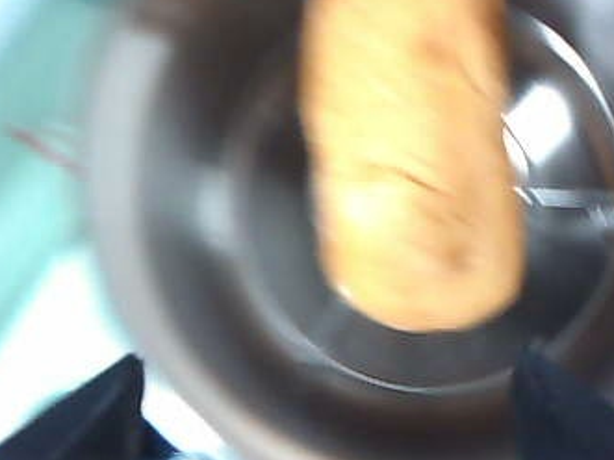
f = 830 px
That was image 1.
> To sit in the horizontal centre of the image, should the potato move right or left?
left
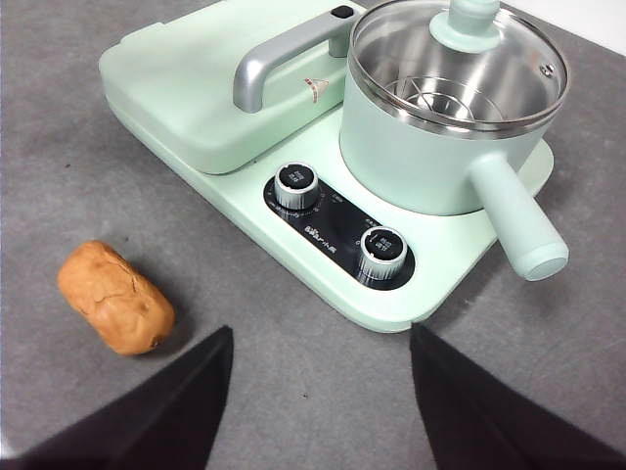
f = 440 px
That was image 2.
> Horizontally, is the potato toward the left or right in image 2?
left
